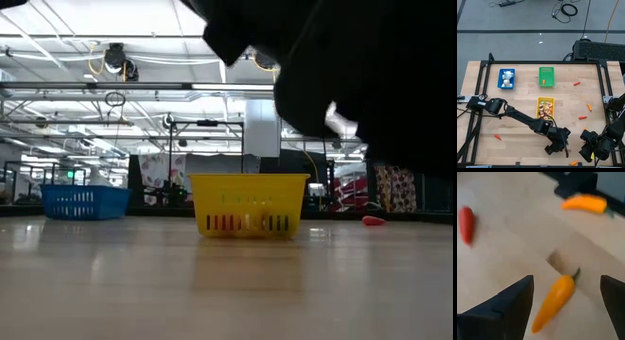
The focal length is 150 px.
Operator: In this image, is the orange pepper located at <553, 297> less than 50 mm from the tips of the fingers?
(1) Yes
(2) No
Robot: (1)
